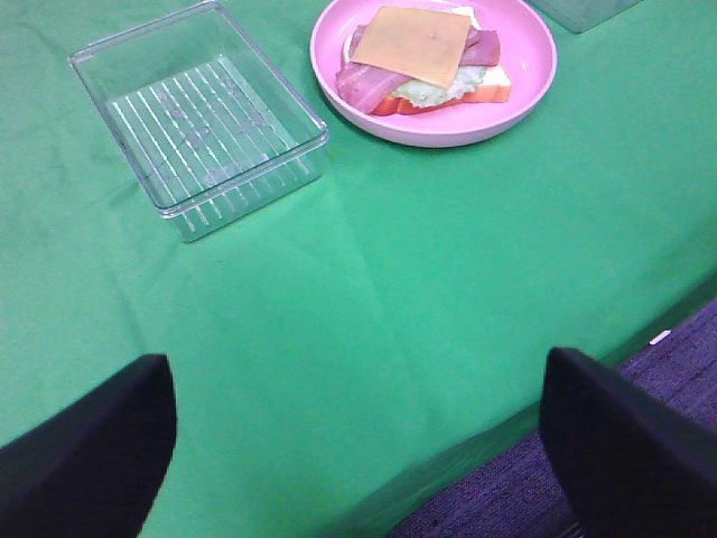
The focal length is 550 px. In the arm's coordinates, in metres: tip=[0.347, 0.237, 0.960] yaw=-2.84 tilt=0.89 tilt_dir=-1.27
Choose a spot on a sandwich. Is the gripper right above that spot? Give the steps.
Sandwich: pixel (415, 61)
Going straight down, the gripper lands at: (347, 501)
Gap right in the picture ≈ 0.052 m
Gap up in the picture ≈ 0.330 m
Picture right, in the arm's axes = (cos(yaw), sin(yaw)) = (cos(-2.84), sin(-2.84)) = (-0.955, -0.297)
Picture up, in the arm's axes = (-sin(yaw), cos(yaw)) = (0.297, -0.955)
Move = gap right · picture right + gap up · picture up = 0.052 · (-0.955, -0.297) + 0.330 · (0.297, -0.955) = (0.048, -0.331) m
Target = tip + move = (0.347, 0.237) + (0.048, -0.331) = (0.395, -0.094) m
Distance to move = √(0.048² + (-0.331)²) = 0.334 m
Lined up (within 0.02 m)? 0.334 ≥ 0.02, so no
